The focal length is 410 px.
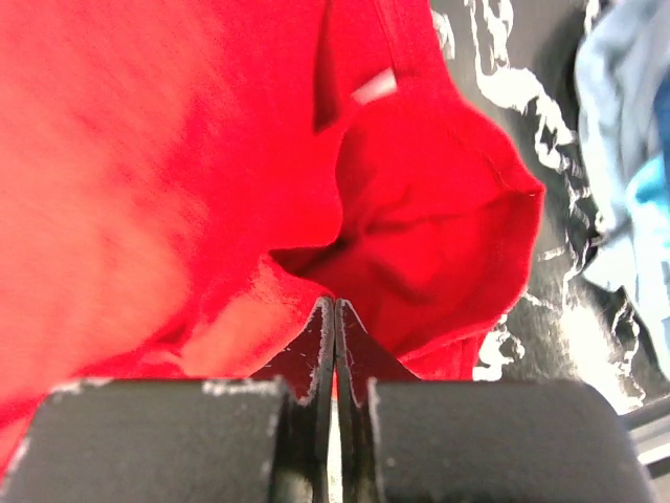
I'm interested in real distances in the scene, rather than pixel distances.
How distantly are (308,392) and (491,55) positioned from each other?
190mm

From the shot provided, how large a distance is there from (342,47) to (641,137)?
143mm

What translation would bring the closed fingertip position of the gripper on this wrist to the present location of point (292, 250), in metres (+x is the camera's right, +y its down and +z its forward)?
(-0.023, -0.022, 0.068)

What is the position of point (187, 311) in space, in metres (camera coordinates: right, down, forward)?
(-0.085, 0.031, 0.230)

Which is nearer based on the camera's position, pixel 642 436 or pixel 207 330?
pixel 207 330

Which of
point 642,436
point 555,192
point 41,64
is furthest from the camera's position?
point 642,436

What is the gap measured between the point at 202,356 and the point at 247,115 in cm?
12.8

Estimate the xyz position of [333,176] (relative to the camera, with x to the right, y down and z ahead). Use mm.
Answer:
(-3, -38, 195)

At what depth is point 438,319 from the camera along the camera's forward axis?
0.217m

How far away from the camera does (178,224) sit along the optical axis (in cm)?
21.6

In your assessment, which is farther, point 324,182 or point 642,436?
point 642,436

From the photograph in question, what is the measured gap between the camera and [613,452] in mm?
30

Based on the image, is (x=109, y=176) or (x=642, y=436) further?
(x=642, y=436)

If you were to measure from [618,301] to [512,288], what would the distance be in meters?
0.095

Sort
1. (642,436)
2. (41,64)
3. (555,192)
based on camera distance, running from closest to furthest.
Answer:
(41,64)
(555,192)
(642,436)

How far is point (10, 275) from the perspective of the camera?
0.217m

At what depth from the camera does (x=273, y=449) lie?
0.118 ft

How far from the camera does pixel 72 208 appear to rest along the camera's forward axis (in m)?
0.209

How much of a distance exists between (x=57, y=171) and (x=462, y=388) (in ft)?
0.766

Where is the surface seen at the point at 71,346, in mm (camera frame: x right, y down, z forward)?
(-156, 53, 236)

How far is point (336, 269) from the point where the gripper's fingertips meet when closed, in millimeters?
71

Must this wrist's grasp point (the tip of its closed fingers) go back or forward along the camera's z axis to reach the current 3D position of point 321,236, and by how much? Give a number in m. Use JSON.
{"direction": "forward", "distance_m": 0.056}

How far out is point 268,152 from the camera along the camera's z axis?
0.676 feet

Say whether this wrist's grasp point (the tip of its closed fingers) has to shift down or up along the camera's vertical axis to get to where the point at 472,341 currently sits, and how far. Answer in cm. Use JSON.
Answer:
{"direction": "down", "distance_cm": 2.7}

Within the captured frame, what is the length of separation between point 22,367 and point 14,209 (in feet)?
0.315

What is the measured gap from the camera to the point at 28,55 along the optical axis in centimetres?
18.5

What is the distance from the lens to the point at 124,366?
23.7cm
